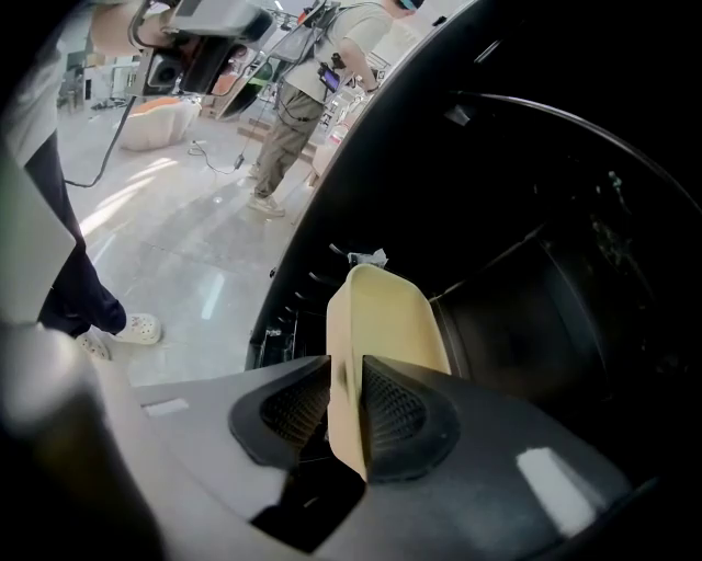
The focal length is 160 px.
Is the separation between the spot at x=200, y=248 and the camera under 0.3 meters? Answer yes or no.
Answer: no
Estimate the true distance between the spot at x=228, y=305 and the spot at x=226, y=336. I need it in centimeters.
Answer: 14.1 centimeters
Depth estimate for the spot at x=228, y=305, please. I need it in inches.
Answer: 24.7 inches
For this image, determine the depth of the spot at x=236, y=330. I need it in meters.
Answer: 0.595 meters
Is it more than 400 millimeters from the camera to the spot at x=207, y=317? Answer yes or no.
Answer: yes
